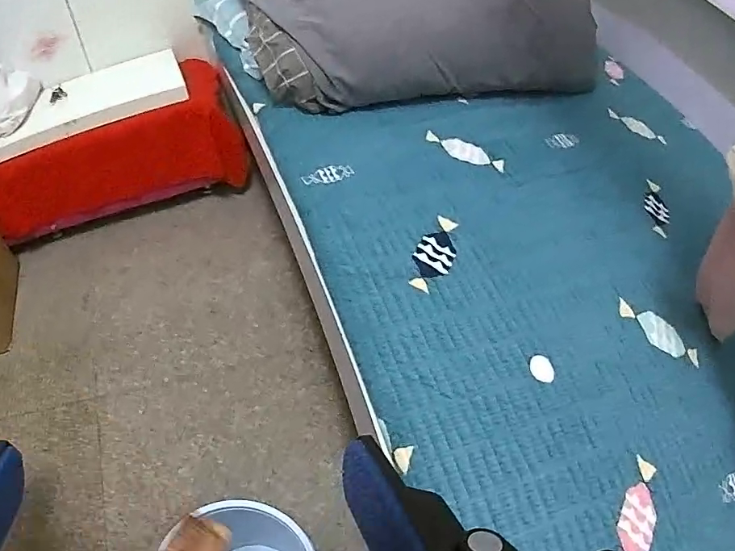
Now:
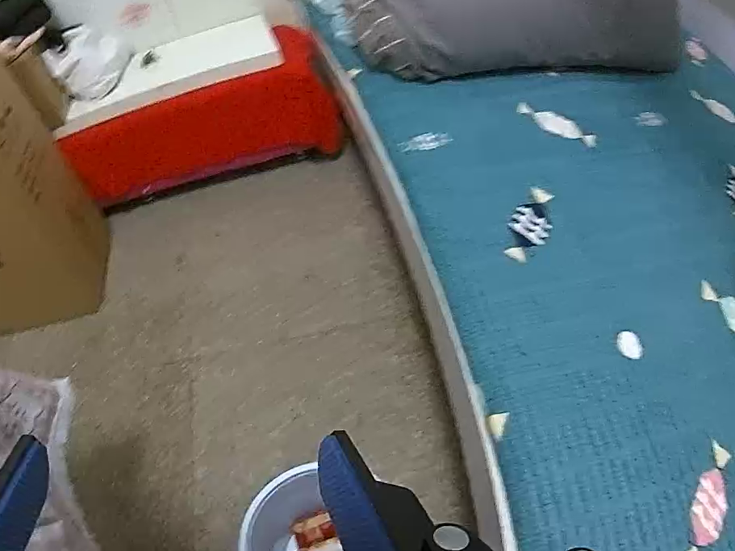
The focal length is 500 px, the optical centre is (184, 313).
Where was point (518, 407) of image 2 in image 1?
[424, 439]
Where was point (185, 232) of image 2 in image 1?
[92, 270]
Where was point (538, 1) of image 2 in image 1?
[449, 28]
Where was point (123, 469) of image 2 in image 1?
[32, 511]
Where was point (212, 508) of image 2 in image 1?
[126, 548]
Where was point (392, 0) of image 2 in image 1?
[297, 32]
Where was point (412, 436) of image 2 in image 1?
[324, 468]
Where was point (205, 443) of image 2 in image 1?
[115, 482]
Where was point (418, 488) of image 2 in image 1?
[333, 518]
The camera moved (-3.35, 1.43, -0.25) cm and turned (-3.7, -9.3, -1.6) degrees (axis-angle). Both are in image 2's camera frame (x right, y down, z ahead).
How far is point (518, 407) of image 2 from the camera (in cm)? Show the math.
In image 1: (424, 439)
Lens distortion: too large to triangulate
Depth by eye ≈ 49.3 cm
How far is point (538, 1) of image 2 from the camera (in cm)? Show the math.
In image 1: (449, 28)
Lens distortion: too large to triangulate
Depth by eye ≈ 64.2 cm
